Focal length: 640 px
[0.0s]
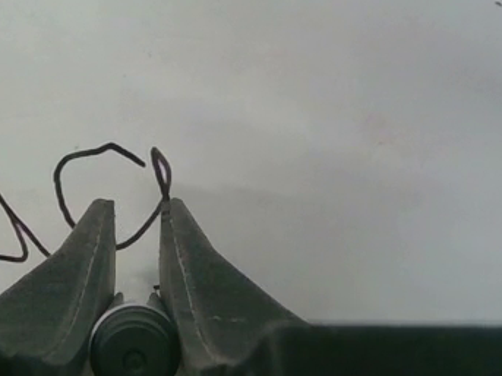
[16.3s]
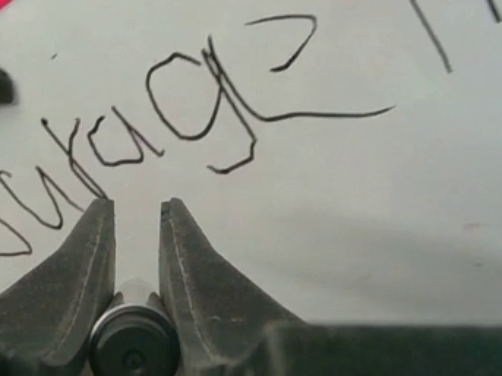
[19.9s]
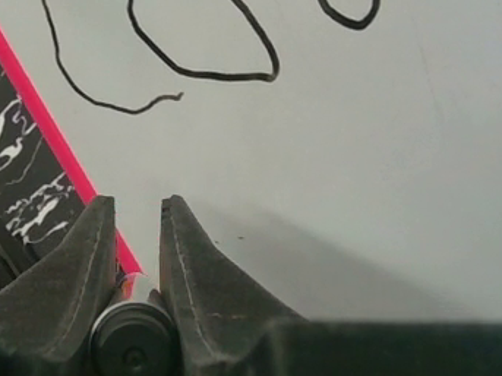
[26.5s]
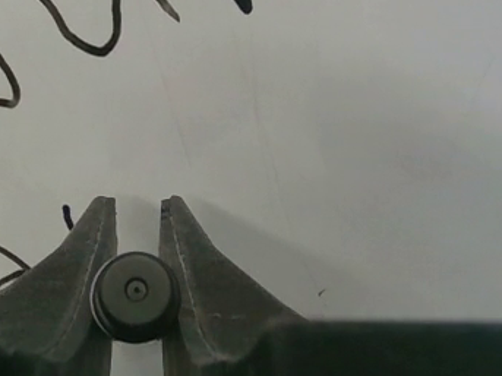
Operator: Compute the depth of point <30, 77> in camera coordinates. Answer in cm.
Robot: 13.8
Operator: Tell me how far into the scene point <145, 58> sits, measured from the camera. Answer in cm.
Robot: 13.8
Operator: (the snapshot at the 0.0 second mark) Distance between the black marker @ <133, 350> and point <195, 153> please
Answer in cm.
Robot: 7.6
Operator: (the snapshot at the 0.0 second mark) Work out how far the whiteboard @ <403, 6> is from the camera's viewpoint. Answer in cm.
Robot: 14.2
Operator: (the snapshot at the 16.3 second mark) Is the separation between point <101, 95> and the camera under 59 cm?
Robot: yes
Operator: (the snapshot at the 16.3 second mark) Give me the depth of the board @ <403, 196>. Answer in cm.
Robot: 28.1
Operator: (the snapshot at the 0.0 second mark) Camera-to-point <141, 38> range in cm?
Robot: 14.5
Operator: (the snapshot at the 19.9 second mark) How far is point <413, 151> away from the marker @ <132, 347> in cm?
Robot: 10.2
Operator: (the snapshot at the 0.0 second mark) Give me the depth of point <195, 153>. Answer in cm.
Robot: 16.5
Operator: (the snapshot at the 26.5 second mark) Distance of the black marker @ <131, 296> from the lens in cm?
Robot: 9.9
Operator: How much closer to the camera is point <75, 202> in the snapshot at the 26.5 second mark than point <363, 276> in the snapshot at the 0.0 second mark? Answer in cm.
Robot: 3.1
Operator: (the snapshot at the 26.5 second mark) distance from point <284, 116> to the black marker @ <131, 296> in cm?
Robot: 6.6
